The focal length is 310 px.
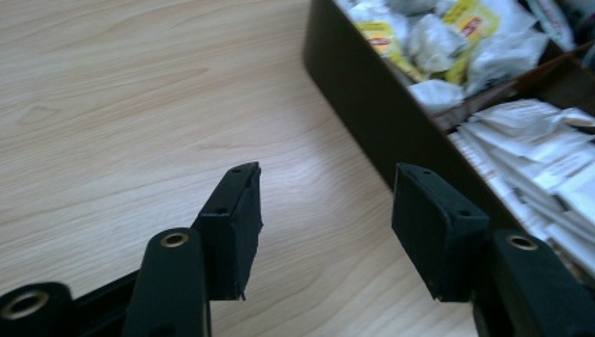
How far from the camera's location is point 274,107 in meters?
0.201

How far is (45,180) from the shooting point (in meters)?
0.161

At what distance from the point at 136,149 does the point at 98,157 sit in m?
0.020

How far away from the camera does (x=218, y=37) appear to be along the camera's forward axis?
22.1 cm

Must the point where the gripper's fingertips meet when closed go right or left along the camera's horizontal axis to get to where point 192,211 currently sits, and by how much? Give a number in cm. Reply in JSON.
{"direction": "left", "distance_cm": 6.6}

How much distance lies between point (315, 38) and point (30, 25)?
7.49 inches

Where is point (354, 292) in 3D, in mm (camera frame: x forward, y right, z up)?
(158, 29, -64)

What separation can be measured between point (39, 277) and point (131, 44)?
15.1 cm

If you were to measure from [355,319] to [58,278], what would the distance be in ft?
0.474

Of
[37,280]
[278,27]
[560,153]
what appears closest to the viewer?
[37,280]

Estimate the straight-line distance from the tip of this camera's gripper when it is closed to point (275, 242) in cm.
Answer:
6.3

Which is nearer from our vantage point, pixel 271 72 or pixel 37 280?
pixel 37 280

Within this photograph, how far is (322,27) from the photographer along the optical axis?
0.180m

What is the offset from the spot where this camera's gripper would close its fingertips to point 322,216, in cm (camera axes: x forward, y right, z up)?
(6.0, 0.4, -2.0)

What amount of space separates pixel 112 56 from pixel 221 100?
79 millimetres

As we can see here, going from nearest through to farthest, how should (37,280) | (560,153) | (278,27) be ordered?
(37,280)
(560,153)
(278,27)

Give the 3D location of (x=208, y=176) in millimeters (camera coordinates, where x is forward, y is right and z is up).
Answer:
(174, -51, -4)

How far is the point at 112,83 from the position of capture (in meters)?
0.192

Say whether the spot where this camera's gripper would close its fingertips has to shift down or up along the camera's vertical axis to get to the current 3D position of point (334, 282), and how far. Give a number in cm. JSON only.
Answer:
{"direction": "down", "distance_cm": 5.2}

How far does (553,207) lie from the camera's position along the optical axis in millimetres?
160

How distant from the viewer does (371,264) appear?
16.5cm

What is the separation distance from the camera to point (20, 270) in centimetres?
14.2

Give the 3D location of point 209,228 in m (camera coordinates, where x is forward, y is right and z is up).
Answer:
(0.071, -0.021, -0.014)

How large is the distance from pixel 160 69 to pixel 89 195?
0.092m

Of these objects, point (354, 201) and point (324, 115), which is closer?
point (354, 201)

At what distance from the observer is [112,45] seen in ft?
0.671
